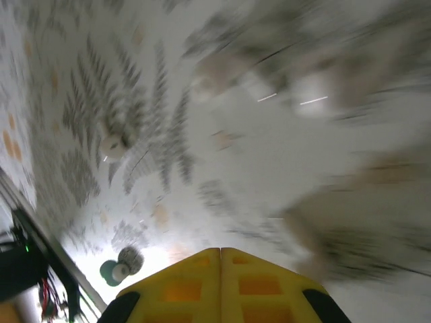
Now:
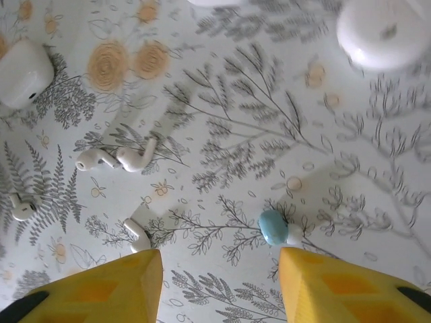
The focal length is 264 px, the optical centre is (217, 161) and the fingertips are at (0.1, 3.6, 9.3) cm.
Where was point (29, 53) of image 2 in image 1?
out of view
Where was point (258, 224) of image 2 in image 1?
out of view
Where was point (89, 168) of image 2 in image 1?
[212, 94]
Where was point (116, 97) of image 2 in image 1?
out of view
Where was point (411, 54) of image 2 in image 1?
out of view
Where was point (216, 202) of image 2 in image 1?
out of view
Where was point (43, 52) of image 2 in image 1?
out of view
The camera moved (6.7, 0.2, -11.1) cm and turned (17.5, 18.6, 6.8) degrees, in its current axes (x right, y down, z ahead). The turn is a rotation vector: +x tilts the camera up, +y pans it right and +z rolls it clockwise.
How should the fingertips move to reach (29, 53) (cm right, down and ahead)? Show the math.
Match in image 1: out of view, so can't triangulate
Depth ≈ 21.9 cm
Right of the camera ≈ -15.8 cm
Down from the camera ≈ -9.1 cm
Offset = (right, down, depth) − fingertips = (-15.8, -9.1, 21.9) − (0.1, 3.6, 9.3) = (-15.9, -12.7, 12.6) cm
Between the fingers? no
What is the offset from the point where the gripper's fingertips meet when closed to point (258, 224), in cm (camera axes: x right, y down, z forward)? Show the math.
Match in image 1: out of view, so can't triangulate
Depth ≈ 17.2 cm
Right of the camera = (x − centre x) × depth ÷ focal length = (258 − 217) × 17.2 ÷ 264 = 2.7 cm
Down from the camera = (y − centre y) × depth ÷ focal length = (224 − 161) × 17.2 ÷ 264 = 4.1 cm
Offset = (right, down, depth) − fingertips = (2.7, 4.1, 17.2) − (0.1, 3.6, 9.3) = (2.6, 0.5, 7.9) cm
Between the fingers? no
